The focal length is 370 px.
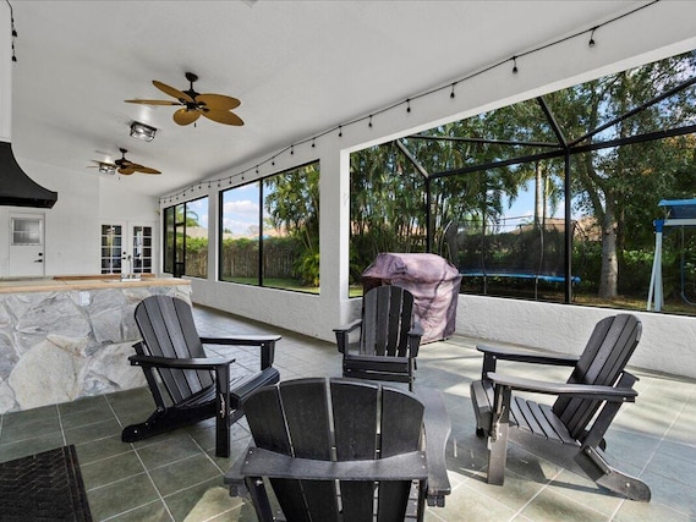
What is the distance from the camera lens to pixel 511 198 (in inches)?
217

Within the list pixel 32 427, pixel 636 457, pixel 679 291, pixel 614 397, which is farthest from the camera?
pixel 679 291

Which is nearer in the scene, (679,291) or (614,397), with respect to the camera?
(614,397)

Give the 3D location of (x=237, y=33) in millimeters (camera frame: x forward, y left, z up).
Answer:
(3084, 907, 1884)

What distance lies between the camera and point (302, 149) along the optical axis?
5749 millimetres

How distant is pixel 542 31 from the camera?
2901 millimetres

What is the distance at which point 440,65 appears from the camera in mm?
3436

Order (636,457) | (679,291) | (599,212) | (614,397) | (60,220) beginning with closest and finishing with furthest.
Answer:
(614,397) < (636,457) < (679,291) < (599,212) < (60,220)

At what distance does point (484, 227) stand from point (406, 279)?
191 cm

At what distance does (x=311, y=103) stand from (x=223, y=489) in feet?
12.9

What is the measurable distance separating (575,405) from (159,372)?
2636 millimetres

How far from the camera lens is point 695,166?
4.49 metres

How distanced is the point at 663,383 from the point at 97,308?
5357mm

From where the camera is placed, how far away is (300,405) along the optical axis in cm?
112

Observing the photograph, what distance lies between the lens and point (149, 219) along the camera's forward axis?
440 inches

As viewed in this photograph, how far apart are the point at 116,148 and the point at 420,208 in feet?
18.3

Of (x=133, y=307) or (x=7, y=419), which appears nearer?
(x=7, y=419)

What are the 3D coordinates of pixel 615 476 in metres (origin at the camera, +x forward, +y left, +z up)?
(1.83, -1.36, -1.09)

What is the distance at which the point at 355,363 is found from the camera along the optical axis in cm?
287

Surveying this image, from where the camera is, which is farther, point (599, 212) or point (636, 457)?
point (599, 212)

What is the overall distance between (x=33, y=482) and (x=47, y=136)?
250 inches

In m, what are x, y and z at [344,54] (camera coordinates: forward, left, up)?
(3.32, 0.03, 1.86)

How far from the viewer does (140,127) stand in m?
4.86
